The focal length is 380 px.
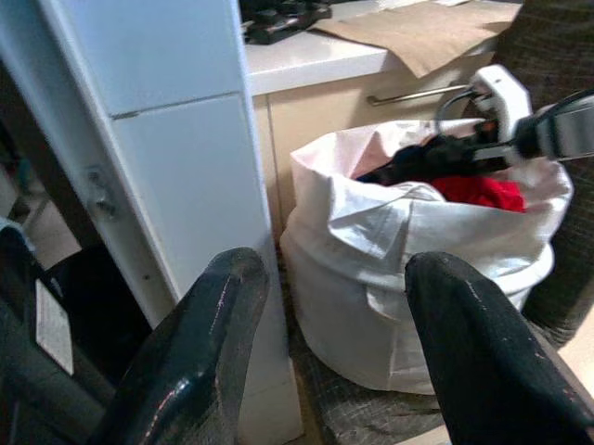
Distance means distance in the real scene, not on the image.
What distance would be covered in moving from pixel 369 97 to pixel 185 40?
39.9 cm

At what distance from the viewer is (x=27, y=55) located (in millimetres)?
265

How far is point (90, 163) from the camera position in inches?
12.81

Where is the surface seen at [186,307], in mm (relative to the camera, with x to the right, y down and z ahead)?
(-21, 15, 69)

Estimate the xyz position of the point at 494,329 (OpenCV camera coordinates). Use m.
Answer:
(0.033, 0.018, 0.064)

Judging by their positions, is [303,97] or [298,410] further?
[298,410]

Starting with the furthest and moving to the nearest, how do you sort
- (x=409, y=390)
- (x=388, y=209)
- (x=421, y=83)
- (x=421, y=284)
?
(x=421, y=83), (x=409, y=390), (x=388, y=209), (x=421, y=284)

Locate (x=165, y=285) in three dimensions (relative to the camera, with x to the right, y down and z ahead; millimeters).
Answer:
(-155, 69, 434)

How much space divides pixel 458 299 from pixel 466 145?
38.9cm

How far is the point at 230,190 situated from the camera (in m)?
0.394

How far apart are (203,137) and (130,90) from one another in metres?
0.072

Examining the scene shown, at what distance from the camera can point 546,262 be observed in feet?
1.399

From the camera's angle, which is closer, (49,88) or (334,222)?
(49,88)

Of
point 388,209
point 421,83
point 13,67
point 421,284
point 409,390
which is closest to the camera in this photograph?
point 421,284

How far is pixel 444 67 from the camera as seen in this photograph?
2.105 ft

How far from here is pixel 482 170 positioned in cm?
41.3

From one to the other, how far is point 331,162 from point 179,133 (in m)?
0.251

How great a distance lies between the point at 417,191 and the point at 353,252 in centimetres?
9.0

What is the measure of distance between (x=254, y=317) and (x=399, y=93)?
0.640 m

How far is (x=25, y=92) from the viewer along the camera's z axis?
0.922ft

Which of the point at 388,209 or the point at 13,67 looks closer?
the point at 13,67

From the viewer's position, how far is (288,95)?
581 millimetres

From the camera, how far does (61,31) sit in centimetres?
25.7
